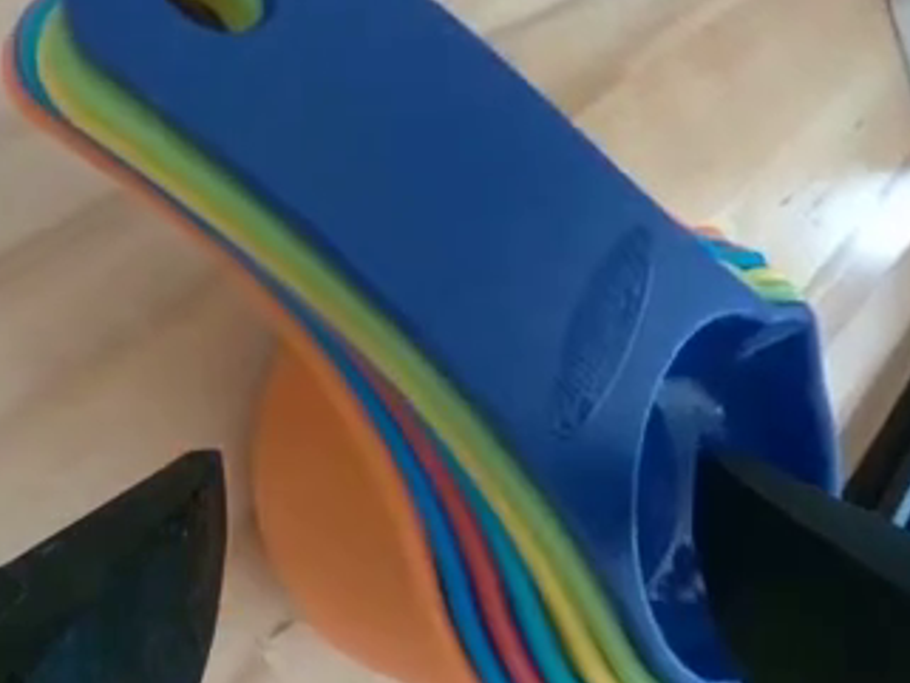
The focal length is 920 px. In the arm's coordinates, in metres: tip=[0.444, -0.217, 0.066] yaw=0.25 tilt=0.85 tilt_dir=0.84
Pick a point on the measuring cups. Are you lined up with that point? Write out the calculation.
Measuring cups: pixel (449, 378)
Where the gripper would land if it went straight down: (467, 477)
Gap right in the image ≈ -0.014 m
Gap up in the image ≈ 0.012 m
Image right, in the arm's axes = (cos(yaw), sin(yaw)) = (cos(0.25), sin(0.25)) = (0.969, 0.247)
Image up, in the arm's axes = (-sin(yaw), cos(yaw)) = (-0.247, 0.969)
Move = gap right × image right + gap up × image up = -0.014 × (0.969, 0.247) + 0.012 × (-0.247, 0.969) = (-0.017, 0.008) m
New position = tip + move = (0.444, -0.217) + (-0.017, 0.008) = (0.427, -0.209) m
Distance to move = √((-0.017)² + 0.008²) = 0.019 m
Lined up (within 0.02 m)? 0.019 < 0.02, so yes
